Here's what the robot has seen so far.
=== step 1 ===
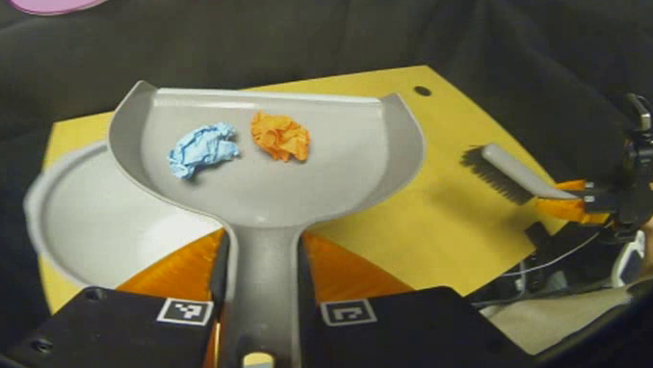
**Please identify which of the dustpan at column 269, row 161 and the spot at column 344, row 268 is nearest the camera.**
The spot at column 344, row 268.

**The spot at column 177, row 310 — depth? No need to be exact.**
0.07 meters.

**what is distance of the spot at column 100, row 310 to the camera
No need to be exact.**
0.06 meters.

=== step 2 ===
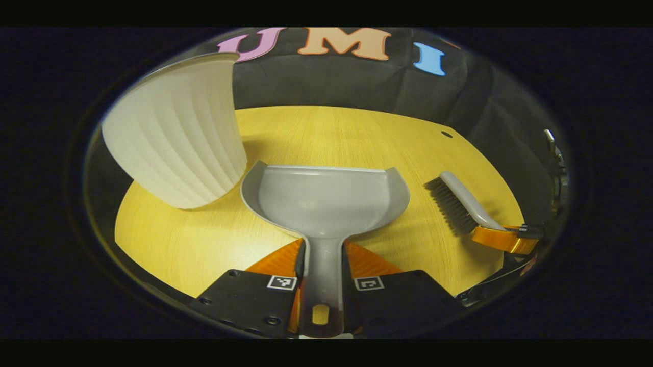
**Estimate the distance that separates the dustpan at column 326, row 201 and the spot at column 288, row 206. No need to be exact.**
0.05 meters.

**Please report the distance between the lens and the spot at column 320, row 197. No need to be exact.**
0.20 meters.

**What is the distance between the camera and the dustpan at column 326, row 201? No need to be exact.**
0.20 meters.

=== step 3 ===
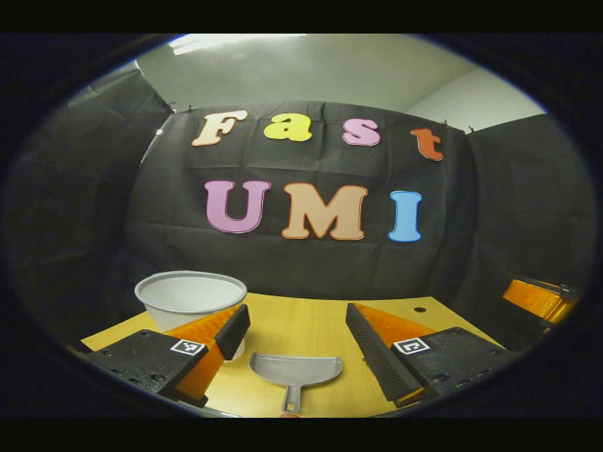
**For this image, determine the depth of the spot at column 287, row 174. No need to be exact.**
0.81 meters.

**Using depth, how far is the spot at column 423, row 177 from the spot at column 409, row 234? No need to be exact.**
0.30 meters.

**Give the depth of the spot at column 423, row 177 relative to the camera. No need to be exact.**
0.75 meters.

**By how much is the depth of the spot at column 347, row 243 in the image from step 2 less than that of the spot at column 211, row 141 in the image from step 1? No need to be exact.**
0.06 meters.

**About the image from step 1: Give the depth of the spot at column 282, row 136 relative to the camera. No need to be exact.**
0.21 meters.

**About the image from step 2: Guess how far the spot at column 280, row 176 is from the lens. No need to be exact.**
0.22 meters.

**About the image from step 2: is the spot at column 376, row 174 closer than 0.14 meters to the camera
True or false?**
False.

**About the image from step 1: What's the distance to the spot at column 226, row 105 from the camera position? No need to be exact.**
0.22 meters.

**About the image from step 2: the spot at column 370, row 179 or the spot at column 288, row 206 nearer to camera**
The spot at column 288, row 206.

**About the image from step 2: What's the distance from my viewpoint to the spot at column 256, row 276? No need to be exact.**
0.07 meters.

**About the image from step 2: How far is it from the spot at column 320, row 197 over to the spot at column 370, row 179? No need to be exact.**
0.08 meters.

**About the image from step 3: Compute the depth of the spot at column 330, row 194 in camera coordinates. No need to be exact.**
0.82 meters.

